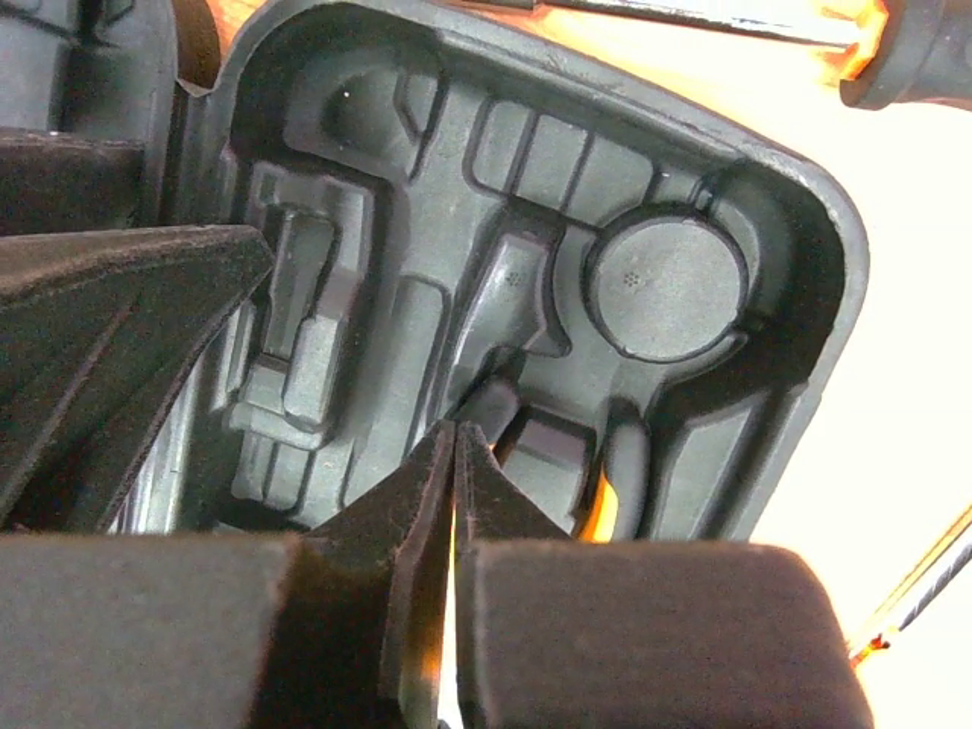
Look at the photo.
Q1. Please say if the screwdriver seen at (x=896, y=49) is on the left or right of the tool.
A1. It's right for the screwdriver seen at (x=896, y=49).

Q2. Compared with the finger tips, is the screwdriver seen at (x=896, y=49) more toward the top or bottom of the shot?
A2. The screwdriver seen at (x=896, y=49) is closer to the top edge than the finger tips.

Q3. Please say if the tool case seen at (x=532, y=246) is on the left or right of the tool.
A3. It's right for the tool case seen at (x=532, y=246).

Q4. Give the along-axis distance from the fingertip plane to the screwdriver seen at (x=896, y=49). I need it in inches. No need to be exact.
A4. Close to 2 in.

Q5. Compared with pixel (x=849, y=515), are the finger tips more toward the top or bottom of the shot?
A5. The finger tips are closer to the top edge than pixel (x=849, y=515).

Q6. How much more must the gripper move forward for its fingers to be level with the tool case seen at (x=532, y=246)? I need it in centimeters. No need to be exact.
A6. Roughly 3 cm.

